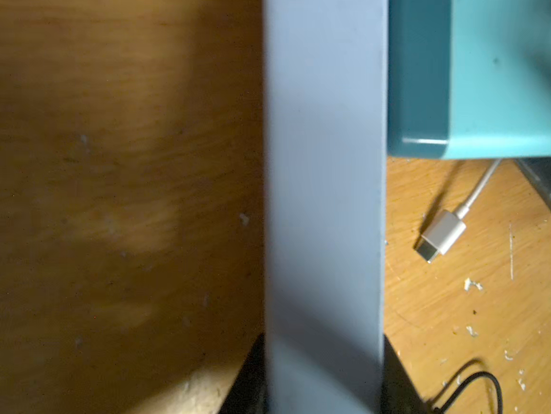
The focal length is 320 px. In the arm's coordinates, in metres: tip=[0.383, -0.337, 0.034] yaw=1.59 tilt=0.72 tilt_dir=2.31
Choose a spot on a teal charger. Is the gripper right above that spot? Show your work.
Teal charger: at (487, 63)
Spot straight below the gripper: (283, 317)
Gap right in the picture ≈ 0.015 m
Gap up in the picture ≈ 0.071 m
Picture right, in the arm's axes = (cos(yaw), sin(yaw)) = (cos(1.59), sin(1.59)) = (-0.019, 1.000)
Picture up, in the arm's axes = (-sin(yaw), cos(yaw)) = (-1.000, -0.019)
Move = gap right × picture right + gap up × picture up = 0.015 × (-0.019, 1.000) + 0.071 × (-1.000, -0.019) = (-0.071, 0.014) m
New position = tip + move = (0.383, -0.337) + (-0.071, 0.014) = (0.312, -0.323) m
Distance to move = √((-0.071)² + 0.014²) = 0.072 m
Lined up (within 0.02 m)? 0.072 ≥ 0.02, so no
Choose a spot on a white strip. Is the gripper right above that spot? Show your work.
White strip: at (325, 122)
Spot straight below the gripper: (283, 317)
Gap right in the picture ≈ -0.014 m (as if seen from straight overhead; perspective puts the point's pixel right of the landing spot)
Gap up in the picture ≈ 0.059 m
Picture right, in the arm's axes = (cos(yaw), sin(yaw)) = (cos(1.59), sin(1.59)) = (-0.019, 1.000)
Picture up, in the arm's axes = (-sin(yaw), cos(yaw)) = (-1.000, -0.019)
Move = gap right × picture right + gap up × picture up = -0.014 × (-0.019, 1.000) + 0.059 × (-1.000, -0.019) = (-0.059, -0.015) m
New position = tip + move = (0.383, -0.337) + (-0.059, -0.015) = (0.324, -0.352) m
Distance to move = √((-0.059)² + (-0.015)²) = 0.061 m
Lined up (within 0.02 m)? 0.061 ≥ 0.02, so no
